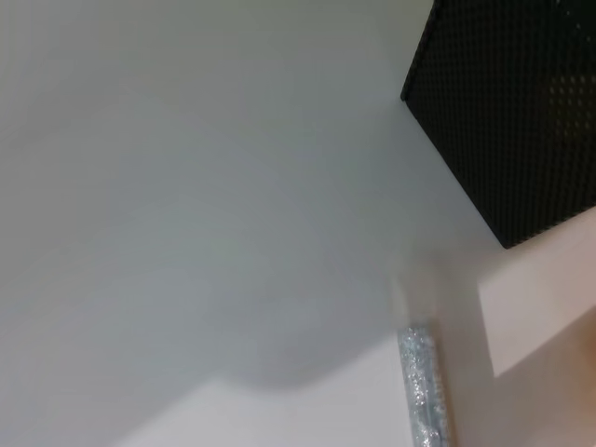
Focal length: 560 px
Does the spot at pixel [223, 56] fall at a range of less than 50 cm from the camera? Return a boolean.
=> True
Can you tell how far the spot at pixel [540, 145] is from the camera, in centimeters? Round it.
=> About 15 cm.
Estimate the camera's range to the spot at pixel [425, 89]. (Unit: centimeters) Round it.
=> About 19 cm from the camera.
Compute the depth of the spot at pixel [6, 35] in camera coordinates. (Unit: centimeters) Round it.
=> Somewhere near 22 cm.
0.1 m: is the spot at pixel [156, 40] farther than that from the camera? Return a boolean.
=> True
